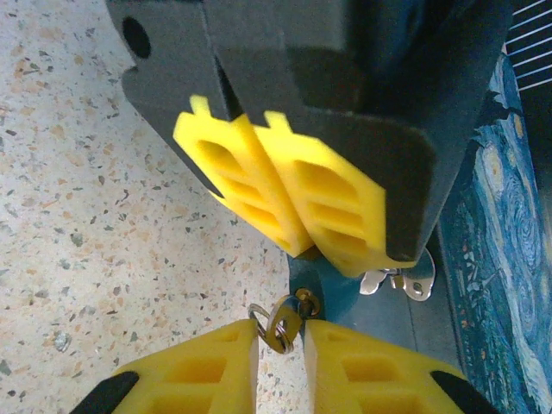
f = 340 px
Getting the fingertips onto the blue padlock at pixel (332, 288) requires moving 1.3 cm right, 1.4 cm up and 0.3 cm forward.
The small metal key at pixel (282, 321) sits 8.8 cm from the camera.
